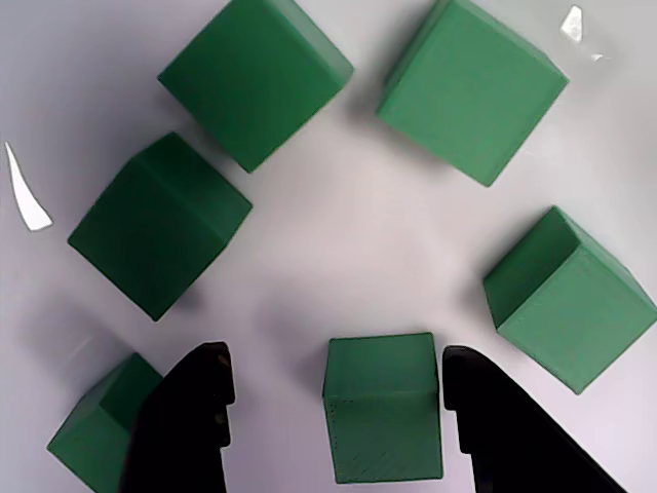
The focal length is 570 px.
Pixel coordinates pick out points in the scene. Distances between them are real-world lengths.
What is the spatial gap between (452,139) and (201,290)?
0.197 ft

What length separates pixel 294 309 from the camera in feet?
0.361

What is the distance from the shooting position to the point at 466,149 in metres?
0.080

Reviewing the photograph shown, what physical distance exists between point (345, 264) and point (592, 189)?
0.160ft

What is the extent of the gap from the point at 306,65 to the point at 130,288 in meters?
0.046

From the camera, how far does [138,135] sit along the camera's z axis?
9.8 centimetres

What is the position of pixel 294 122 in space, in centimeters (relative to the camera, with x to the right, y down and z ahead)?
(-1.0, -1.7, 7.6)

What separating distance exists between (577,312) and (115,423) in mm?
89

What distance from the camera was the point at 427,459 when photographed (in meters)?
0.099

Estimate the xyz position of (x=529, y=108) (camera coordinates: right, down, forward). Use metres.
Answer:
(0.023, -0.019, 0.076)

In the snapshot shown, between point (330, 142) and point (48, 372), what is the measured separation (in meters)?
0.098

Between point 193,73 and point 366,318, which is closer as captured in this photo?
point 193,73

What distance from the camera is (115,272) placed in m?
0.084

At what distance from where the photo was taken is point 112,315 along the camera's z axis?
11.4 centimetres

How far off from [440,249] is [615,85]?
0.149 ft

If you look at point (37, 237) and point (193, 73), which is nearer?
point (193, 73)

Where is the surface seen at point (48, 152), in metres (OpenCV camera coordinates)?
(-0.069, -0.019, 0.101)

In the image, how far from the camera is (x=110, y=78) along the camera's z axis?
0.094 meters

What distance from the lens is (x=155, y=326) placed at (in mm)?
114

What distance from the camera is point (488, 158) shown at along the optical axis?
0.262ft

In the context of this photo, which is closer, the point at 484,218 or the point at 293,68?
the point at 293,68
